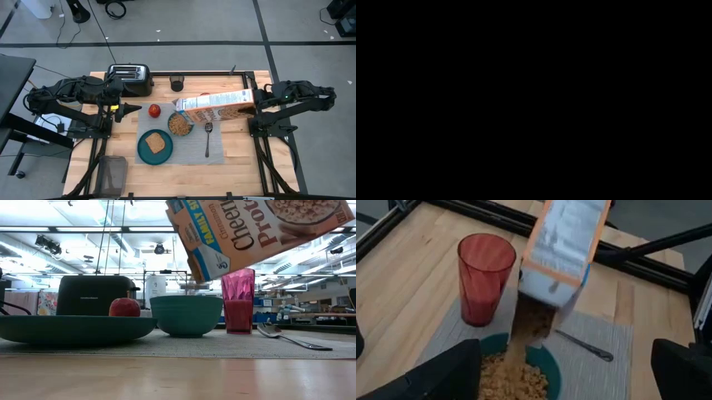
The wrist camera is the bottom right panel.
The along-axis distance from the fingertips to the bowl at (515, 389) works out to 11.5 in.
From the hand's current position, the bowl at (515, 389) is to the left.
